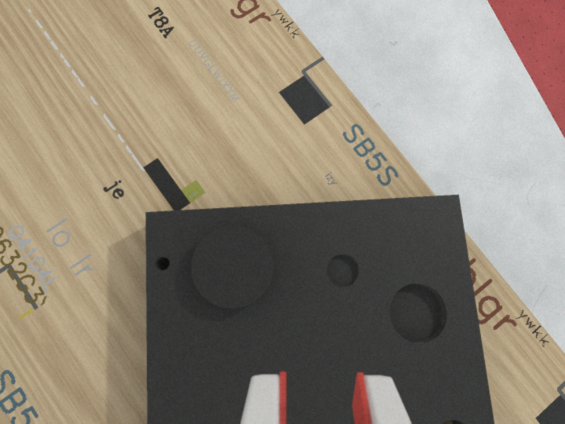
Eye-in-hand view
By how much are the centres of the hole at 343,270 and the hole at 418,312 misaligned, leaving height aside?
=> Approx. 46 mm.
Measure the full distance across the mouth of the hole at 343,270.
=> Approx. 18 mm.
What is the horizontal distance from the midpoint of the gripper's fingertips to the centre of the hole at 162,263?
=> Approx. 80 mm.
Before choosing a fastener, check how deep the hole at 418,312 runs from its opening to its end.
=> Approx. 7 mm.
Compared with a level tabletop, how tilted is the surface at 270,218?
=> Approx. 0 deg.
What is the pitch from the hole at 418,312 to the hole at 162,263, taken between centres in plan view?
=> Approx. 140 mm.
